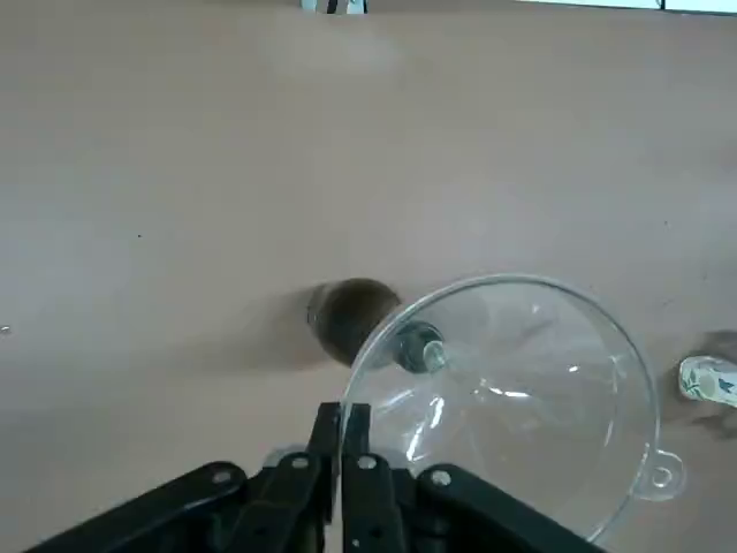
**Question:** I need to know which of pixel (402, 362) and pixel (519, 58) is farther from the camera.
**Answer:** pixel (519, 58)

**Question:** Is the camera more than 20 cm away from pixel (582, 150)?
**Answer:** yes

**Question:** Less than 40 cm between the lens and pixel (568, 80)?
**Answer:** no

